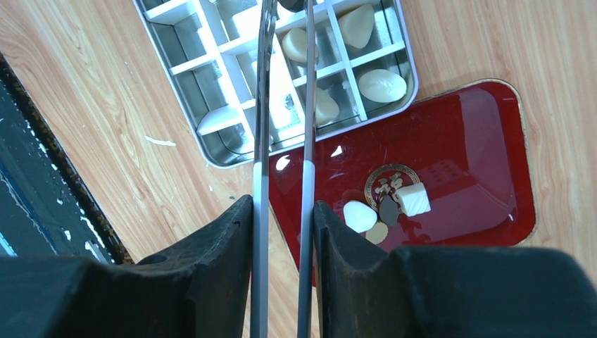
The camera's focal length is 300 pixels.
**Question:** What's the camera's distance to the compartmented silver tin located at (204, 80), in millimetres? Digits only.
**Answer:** 288

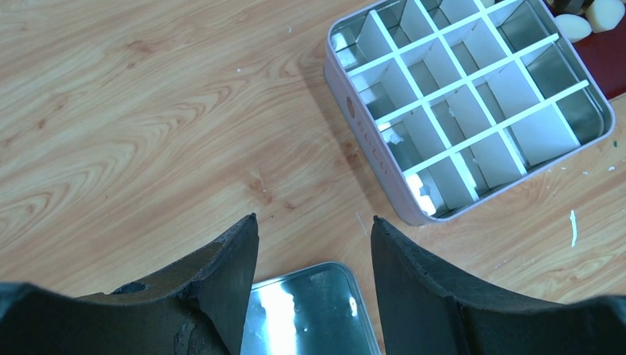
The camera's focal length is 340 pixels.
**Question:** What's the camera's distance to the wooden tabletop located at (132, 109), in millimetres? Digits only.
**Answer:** 320

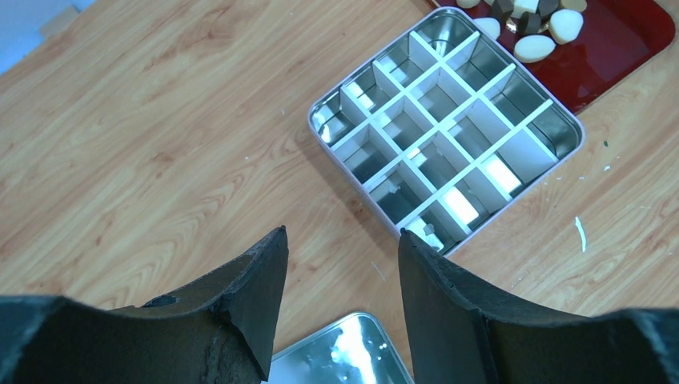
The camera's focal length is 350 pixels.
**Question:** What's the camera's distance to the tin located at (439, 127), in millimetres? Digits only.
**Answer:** 307

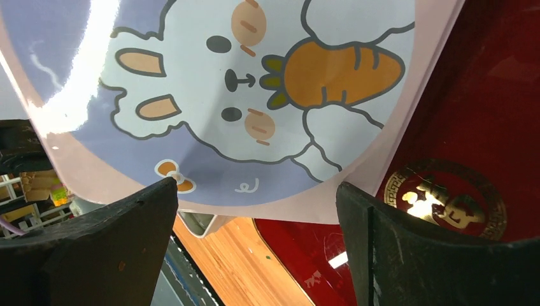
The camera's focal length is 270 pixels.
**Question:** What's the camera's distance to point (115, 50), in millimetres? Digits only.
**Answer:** 120

